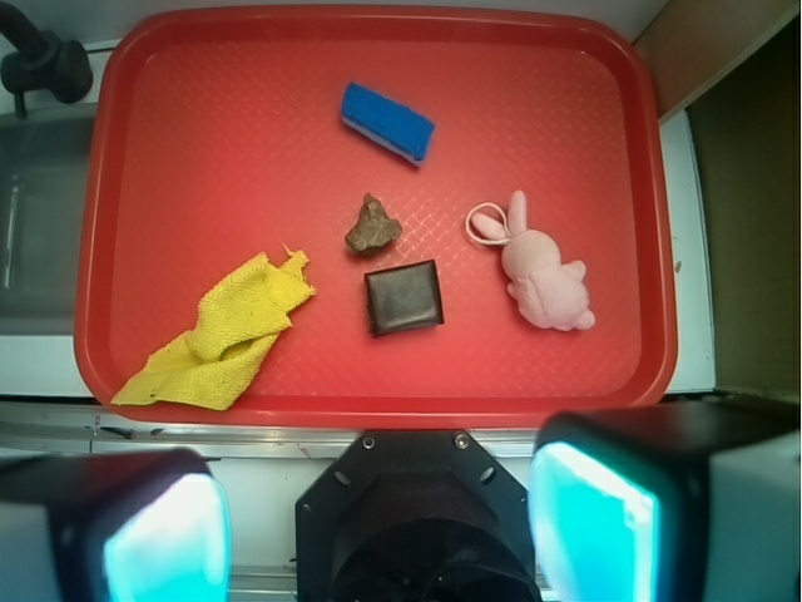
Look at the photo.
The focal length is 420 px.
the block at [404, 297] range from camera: 27 cm
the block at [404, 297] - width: 5 cm
